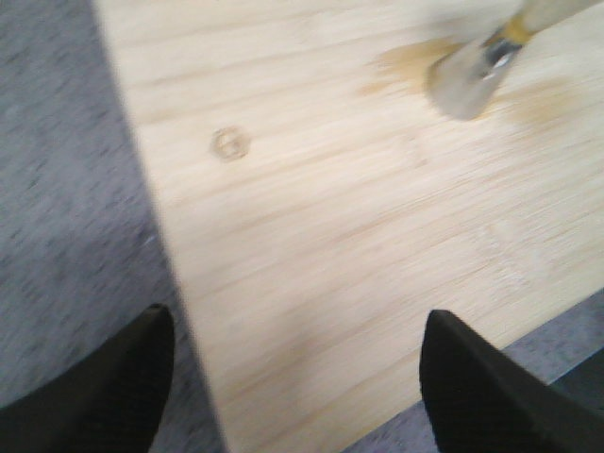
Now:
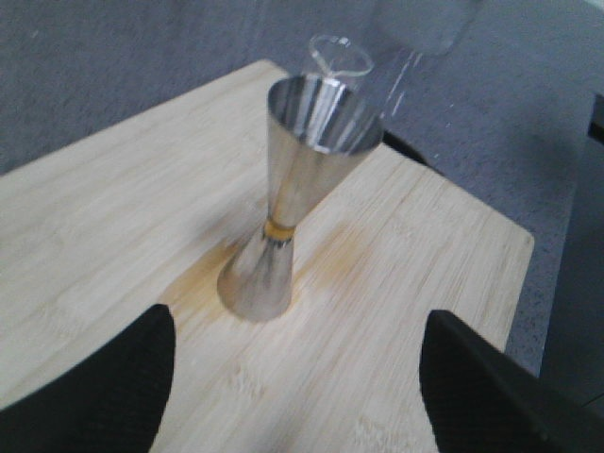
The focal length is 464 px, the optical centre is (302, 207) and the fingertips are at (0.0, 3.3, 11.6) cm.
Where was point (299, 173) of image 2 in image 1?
out of view
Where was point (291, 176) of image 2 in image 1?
out of view
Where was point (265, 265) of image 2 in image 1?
[473, 73]
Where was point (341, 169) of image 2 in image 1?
out of view
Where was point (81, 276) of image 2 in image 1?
[337, 6]
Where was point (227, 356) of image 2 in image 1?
[411, 124]
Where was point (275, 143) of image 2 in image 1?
out of view
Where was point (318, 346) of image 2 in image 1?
[484, 159]
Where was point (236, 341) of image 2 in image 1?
[423, 117]
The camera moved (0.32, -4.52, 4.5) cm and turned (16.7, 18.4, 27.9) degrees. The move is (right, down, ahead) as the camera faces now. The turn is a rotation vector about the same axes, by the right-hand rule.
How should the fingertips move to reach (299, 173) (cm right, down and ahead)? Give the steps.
Match in image 1: out of view, so can't triangulate
Estimated depth ≈ 18.2 cm
Right of the camera = (x − centre x) × depth ÷ focal length = (299 − 302) × 18.2 ÷ 464 = -0.1 cm
Down from the camera = (y − centre y) × depth ÷ focal length = (173 − 207) × 18.2 ÷ 464 = -1.3 cm
From the fingertips = (right, down, depth) − fingertips = (-0.1, -1.3, 18.2) − (0.0, 3.3, 11.6) = (-0.1, -4.6, 6.6) cm
Between the fingers? no
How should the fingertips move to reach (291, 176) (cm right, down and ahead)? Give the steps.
Match in image 1: out of view, so can't triangulate
Estimated depth ≈ 18.4 cm
Right of the camera = (x − centre x) × depth ÷ focal length = (291 − 302) × 18.4 ÷ 464 = -0.4 cm
Down from the camera = (y − centre y) × depth ÷ focal length = (176 − 207) × 18.4 ÷ 464 = -1.2 cm
From the fingertips = (right, down, depth) − fingertips = (-0.4, -1.2, 18.4) − (0.0, 3.3, 11.6) = (-0.4, -4.5, 6.8) cm
Between the fingers? no
